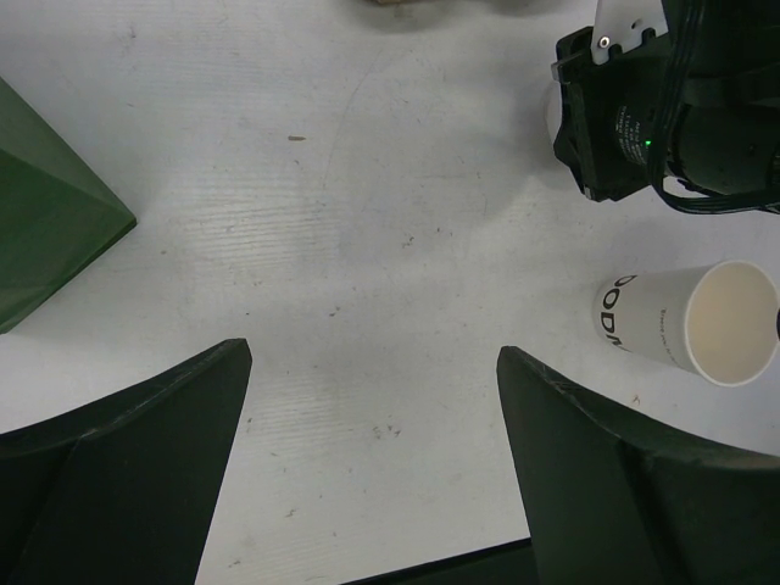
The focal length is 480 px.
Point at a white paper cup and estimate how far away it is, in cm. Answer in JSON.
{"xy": [705, 322], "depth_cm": 35.8}
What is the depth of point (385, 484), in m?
0.379
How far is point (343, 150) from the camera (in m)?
0.358
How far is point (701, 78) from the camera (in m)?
0.183
